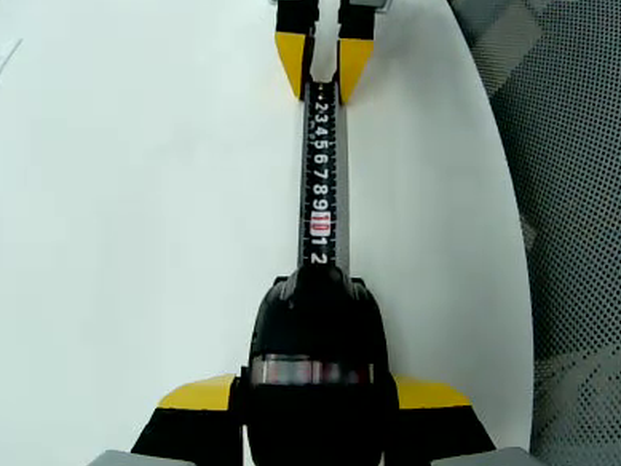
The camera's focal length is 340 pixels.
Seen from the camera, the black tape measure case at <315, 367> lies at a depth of 4 in.
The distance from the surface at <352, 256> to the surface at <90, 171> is 8 in.
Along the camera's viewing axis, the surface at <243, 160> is 8 in out.
